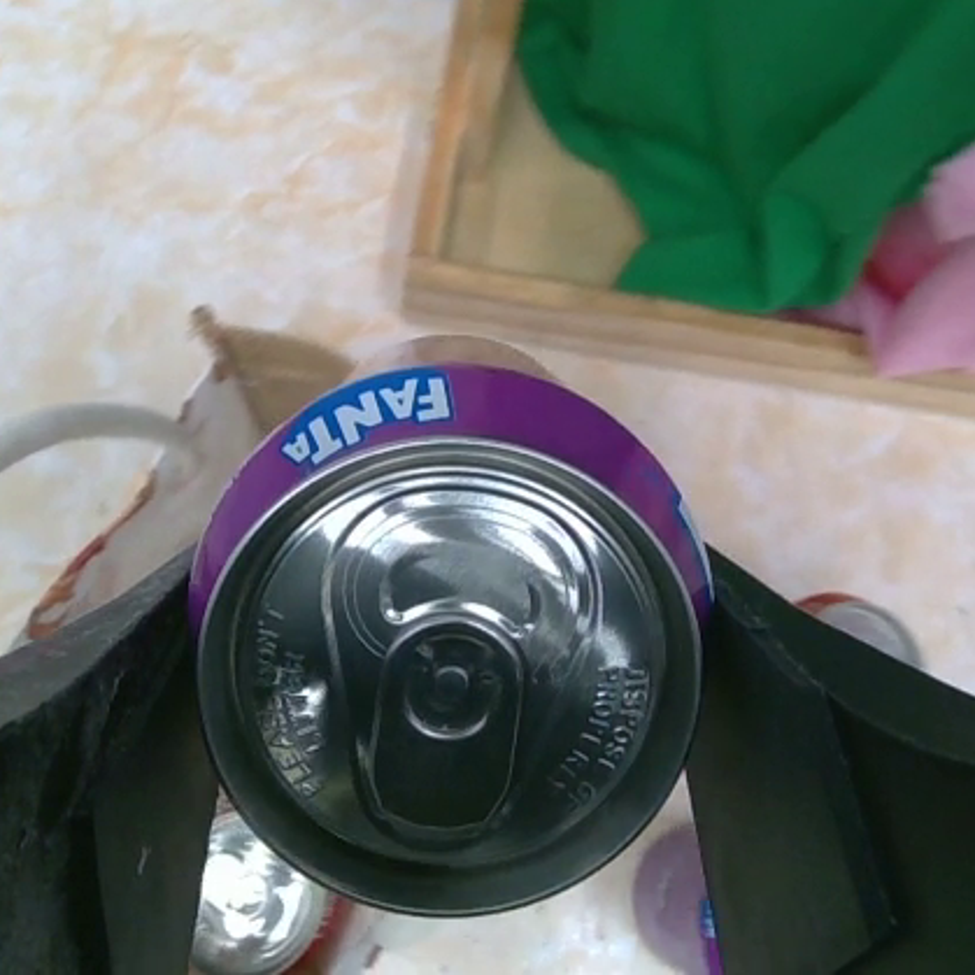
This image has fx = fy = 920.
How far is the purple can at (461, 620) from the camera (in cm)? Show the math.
Physical size ≈ 6.5 cm
Edges: (296, 865), (604, 410)
Size in pixels = sqrt((604 - 296)^2 + (865 - 410)^2) = 549 px
Distance = focal length * physical size / size in pixels = 920 * 6.5 / 549 = 10.9 cm
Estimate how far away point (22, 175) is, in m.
0.506
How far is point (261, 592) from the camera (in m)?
0.104
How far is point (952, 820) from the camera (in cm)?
5.6
